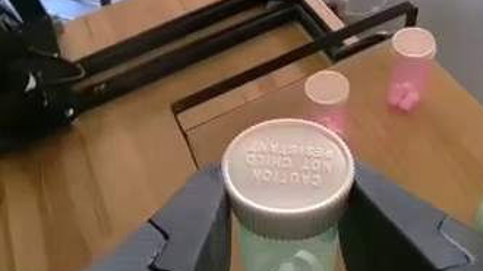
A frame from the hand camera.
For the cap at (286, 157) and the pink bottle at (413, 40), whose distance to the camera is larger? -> pink bottle
